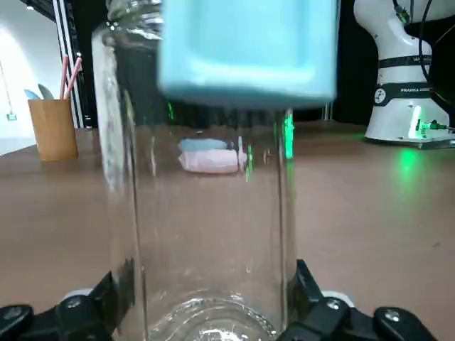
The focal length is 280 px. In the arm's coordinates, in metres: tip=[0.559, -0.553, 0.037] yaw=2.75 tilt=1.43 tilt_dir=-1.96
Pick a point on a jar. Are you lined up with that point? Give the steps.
Jar: pixel (205, 213)
Spot straight below the gripper: (217, 320)
Gap right in the image ~ -0.001 m
Gap up in the image ~ -0.021 m (measured in the arm's xy plane; from this camera angle, the point appears above the landing spot)
Image right, in the arm's axes = (cos(yaw), sin(yaw)) = (cos(2.75), sin(2.75)) = (-0.924, 0.382)
Image up, in the arm's axes = (-sin(yaw), cos(yaw)) = (-0.382, -0.924)
Move = gap right * image right + gap up * image up = -0.001 * (-0.924, 0.382) + (-0.021) * (-0.382, -0.924) = (0.009, 0.019) m
Goal = tip + move = (0.559, -0.553) + (0.009, 0.019) = (0.568, -0.534) m
Distance to move = sqrt(0.009**2 + 0.019**2) = 0.021 m
Lined up (within 0.02 m)? 0.021 >= 0.02, so no
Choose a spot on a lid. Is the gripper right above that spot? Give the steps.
Lid: pixel (249, 50)
Spot straight below the gripper: (217, 320)
Gap right in the image ~ 0.019 m
Gap up in the image ~ -0.046 m (measured in the arm's xy plane; from this camera angle, the point appears above the landing spot)
Image right, in the arm's axes = (cos(yaw), sin(yaw)) = (cos(2.75), sin(2.75)) = (-0.924, 0.382)
Image up, in the arm's axes = (-sin(yaw), cos(yaw)) = (-0.382, -0.924)
Move = gap right * image right + gap up * image up = 0.019 * (-0.924, 0.382) + (-0.046) * (-0.382, -0.924) = (0.000, 0.050) m
Goal = tip + move = (0.559, -0.553) + (0.000, 0.050) = (0.559, -0.503) m
Distance to move = sqrt(0.000**2 + 0.050**2) = 0.050 m
Lined up (within 0.02 m)? 0.050 >= 0.02, so no
